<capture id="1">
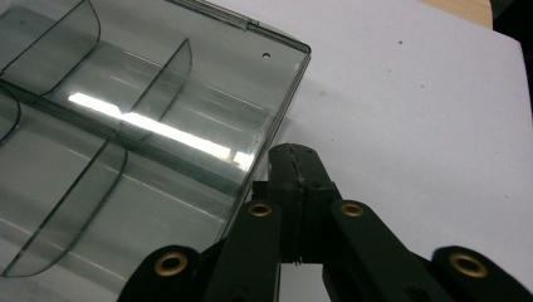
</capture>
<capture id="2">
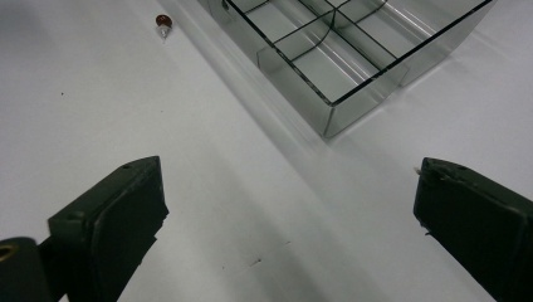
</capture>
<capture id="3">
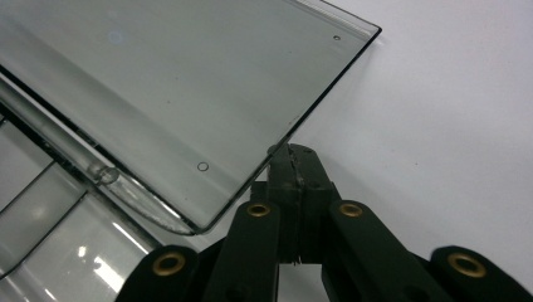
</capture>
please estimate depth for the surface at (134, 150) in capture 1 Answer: 0.141 m
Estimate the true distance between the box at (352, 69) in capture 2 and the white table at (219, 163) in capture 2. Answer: 0.109 m
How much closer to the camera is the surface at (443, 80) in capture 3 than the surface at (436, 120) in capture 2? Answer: 0.040 m
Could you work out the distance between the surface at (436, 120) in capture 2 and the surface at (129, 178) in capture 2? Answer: 0.172 m
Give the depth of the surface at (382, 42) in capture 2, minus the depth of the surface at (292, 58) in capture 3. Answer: 0.057 m
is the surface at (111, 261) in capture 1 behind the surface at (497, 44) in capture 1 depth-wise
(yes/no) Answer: no
